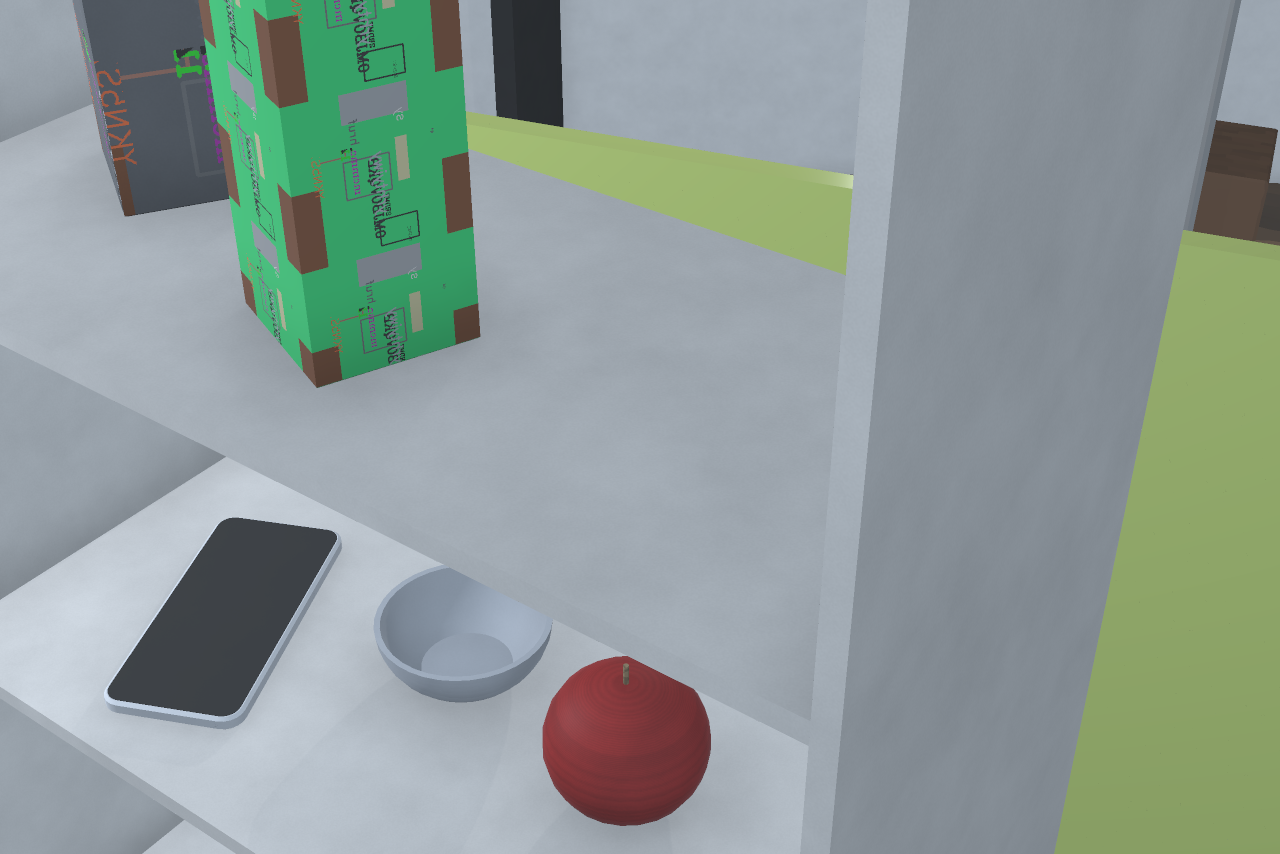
Operator: With the point at x=609, y=739 as zero, what's the depth of the phone at x=225, y=624?
(A) 9.6 cm
(B) 13.9 cm
Robot: B
Operator: With the point at x=172, y=229 as zero, what's the depth of the bowl at x=458, y=636?
(A) 13.5 cm
(B) 57.5 cm
(C) 27.9 cm
(D) 6.6 cm
Robot: A
Operator: With the point at x=1057, y=608 as zero, what's the depth of the point at x=161, y=826?
(A) 23.2 cm
(B) 12.5 cm
(C) 6.7 cm
(D) 43.1 cm
Robot: D
Operator: Which sits further from the lens, the point at x=353, y=628 or the point at x=800, y=454?
(A) the point at x=800, y=454
(B) the point at x=353, y=628
Robot: B
Operator: The point at x=139, y=845 is how far from the camera?
(A) 104.0 cm
(B) 184.6 cm
(C) 58.6 cm
Robot: A
